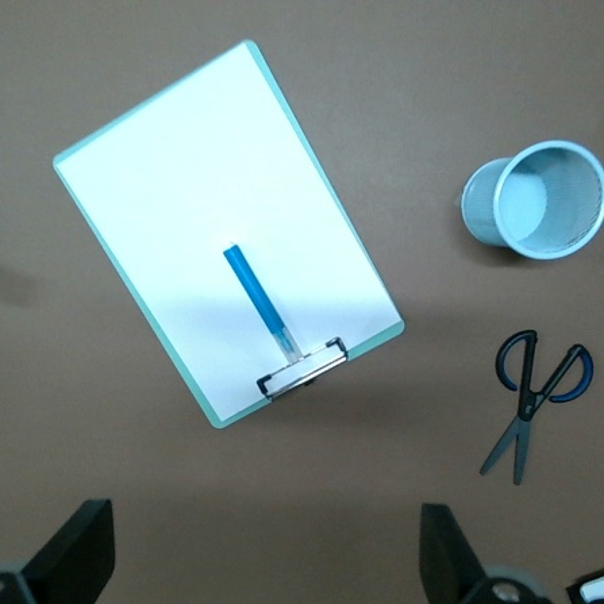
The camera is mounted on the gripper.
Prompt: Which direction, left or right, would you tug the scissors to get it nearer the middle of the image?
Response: Left

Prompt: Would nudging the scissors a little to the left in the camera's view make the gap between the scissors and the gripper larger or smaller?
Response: Smaller

